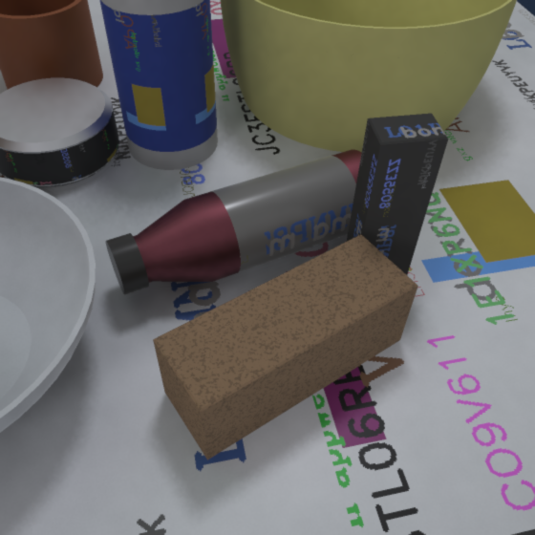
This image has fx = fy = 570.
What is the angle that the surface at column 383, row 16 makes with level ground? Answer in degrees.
76°

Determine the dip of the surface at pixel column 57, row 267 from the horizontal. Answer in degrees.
48°

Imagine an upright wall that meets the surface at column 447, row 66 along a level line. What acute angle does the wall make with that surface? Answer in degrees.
4°

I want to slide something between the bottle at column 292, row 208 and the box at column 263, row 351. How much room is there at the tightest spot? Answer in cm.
2.7 cm

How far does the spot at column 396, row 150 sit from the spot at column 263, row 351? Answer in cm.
10.7 cm

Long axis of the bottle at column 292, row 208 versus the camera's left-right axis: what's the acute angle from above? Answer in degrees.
26°

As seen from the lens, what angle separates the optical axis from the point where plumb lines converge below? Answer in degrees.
42°

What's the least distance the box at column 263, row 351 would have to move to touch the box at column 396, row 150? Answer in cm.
0.4 cm

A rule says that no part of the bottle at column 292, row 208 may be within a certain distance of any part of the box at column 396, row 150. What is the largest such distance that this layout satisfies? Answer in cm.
0.5 cm

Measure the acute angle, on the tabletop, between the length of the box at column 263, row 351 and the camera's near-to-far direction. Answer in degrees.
55°

